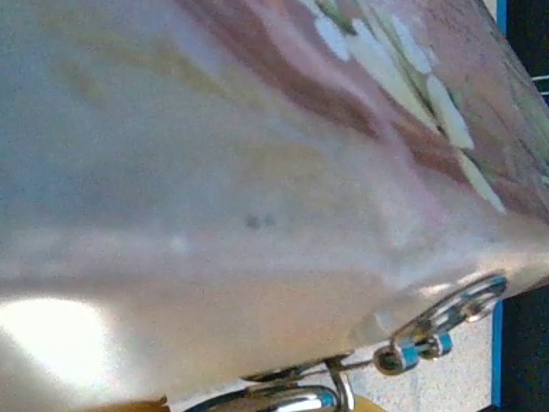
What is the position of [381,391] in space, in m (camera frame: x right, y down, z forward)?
(0.076, 0.132, 0.391)

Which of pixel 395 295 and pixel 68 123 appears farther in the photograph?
pixel 395 295

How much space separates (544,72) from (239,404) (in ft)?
2.235

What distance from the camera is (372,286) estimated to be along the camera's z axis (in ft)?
0.219

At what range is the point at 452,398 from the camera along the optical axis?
0.506 meters

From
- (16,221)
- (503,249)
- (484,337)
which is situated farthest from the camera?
(484,337)

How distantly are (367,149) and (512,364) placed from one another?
0.674 m

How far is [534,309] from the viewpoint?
0.647m

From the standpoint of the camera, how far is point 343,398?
0.076m

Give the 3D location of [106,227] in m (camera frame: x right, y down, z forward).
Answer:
(-0.013, 0.002, 0.043)

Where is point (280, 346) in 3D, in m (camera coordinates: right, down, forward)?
(0.001, 0.017, 0.068)

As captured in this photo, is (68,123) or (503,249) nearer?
(68,123)

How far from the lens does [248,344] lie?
6.3 cm

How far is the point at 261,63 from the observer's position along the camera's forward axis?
0.211 ft

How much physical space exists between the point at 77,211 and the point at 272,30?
0.124 feet

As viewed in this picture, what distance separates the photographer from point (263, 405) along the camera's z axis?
0.073m

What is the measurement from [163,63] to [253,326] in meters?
0.029

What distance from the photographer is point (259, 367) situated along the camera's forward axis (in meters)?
0.071

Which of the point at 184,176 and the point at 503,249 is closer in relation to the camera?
the point at 184,176

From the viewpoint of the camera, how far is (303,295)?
2.38 inches

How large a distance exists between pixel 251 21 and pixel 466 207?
0.137 ft

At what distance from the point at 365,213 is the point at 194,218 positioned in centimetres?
2.4

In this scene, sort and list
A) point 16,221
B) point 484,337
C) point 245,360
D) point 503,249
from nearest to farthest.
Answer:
point 16,221 < point 245,360 < point 503,249 < point 484,337
